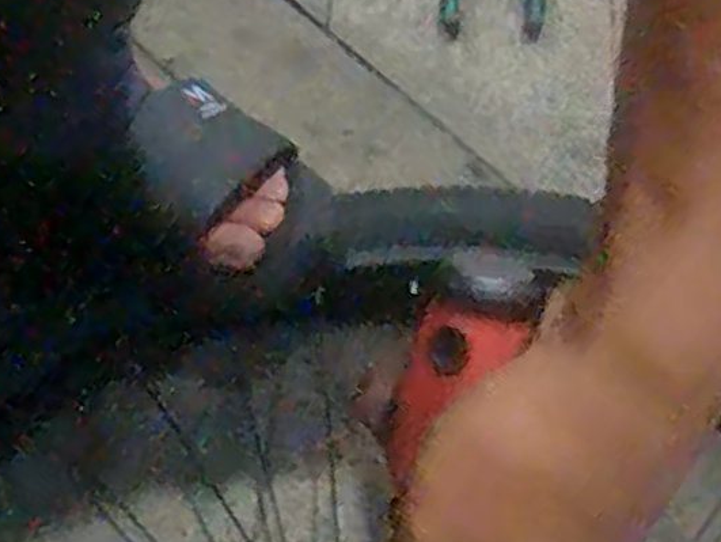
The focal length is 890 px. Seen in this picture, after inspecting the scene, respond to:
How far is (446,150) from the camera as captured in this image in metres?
0.58

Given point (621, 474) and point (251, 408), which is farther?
point (251, 408)

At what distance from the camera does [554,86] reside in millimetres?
590

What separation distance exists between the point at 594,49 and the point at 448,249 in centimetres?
19.7

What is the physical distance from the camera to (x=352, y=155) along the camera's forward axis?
0.58m

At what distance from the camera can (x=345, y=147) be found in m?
0.58

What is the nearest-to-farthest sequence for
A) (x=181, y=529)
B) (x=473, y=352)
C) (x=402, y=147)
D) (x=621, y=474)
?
(x=621, y=474), (x=473, y=352), (x=181, y=529), (x=402, y=147)

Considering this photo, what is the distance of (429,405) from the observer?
0.24 meters

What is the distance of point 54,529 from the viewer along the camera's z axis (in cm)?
48.8

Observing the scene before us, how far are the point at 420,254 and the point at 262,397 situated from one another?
11.9 centimetres

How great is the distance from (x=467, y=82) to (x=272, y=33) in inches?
5.67

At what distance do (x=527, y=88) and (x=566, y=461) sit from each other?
1.427 feet

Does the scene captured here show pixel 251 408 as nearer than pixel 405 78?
Yes

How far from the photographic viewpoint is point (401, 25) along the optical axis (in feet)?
2.03

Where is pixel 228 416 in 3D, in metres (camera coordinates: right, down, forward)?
(-0.073, 0.081, 0.503)

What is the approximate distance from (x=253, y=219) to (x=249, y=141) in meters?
0.05

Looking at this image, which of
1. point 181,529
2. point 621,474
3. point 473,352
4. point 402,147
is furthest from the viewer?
point 402,147

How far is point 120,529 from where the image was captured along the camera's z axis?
1.604 ft

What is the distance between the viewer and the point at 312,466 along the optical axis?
1.620ft

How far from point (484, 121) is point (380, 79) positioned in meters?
0.08

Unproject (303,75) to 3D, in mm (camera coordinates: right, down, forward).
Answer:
(-39, -135, 611)

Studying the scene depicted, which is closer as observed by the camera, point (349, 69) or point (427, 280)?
point (427, 280)

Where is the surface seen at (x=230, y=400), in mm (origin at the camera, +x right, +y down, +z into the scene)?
(-73, 72, 505)
